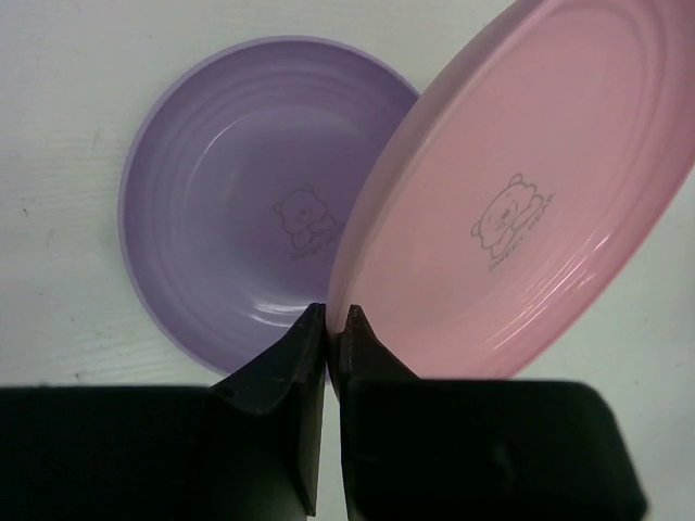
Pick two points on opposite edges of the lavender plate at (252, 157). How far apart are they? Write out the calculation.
True size ~ 17.3 cm
Edge pixels: (175, 342), (311, 39)
Size in the image = sqrt((311 - 175)**2 + (342 - 39)**2) = 332 px
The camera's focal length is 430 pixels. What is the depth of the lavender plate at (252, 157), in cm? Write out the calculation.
Depth = focal length * true size / size in the image = 430 * 17.3 / 332 = 22.4 cm
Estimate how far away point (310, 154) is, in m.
0.244
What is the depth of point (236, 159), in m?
0.230
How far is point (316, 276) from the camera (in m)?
0.260
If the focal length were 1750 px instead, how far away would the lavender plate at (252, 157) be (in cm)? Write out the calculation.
Depth = focal length * true size / size in the image = 1750 * 17.3 / 332 = 91.2 cm
